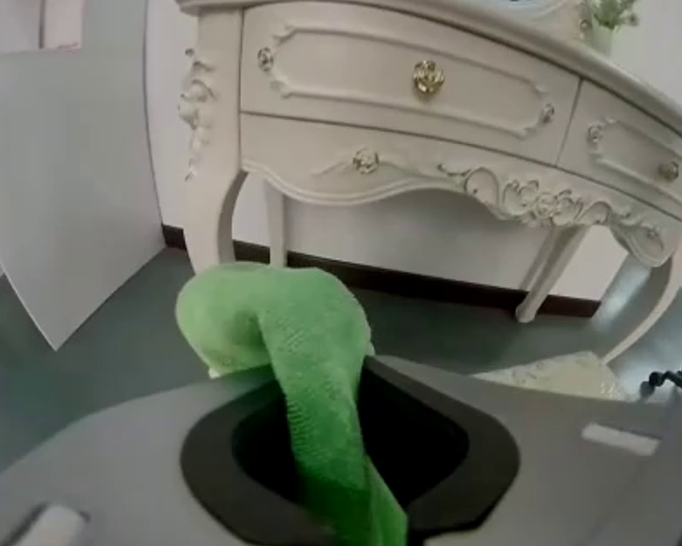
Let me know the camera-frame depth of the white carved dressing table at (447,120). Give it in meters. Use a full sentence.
In this image, the depth of the white carved dressing table at (447,120) is roughly 0.240 m.
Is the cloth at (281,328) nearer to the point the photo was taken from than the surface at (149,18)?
yes
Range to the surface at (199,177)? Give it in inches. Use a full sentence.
Relative to the camera, the surface at (199,177) sits at a depth of 12.3 in.
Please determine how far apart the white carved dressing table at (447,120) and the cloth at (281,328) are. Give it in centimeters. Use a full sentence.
The white carved dressing table at (447,120) and the cloth at (281,328) are 27.5 cm apart.
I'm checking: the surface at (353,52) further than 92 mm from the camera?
yes
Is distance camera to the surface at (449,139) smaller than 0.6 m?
yes
